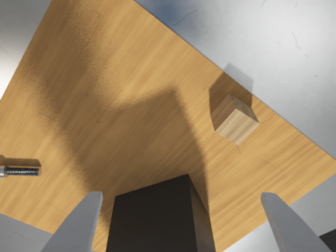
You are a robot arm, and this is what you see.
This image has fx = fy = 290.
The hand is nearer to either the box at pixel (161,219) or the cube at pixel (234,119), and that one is the cube.
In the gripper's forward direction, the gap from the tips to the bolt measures 10.8 centimetres.
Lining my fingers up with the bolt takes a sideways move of 14.2 centimetres to the left.
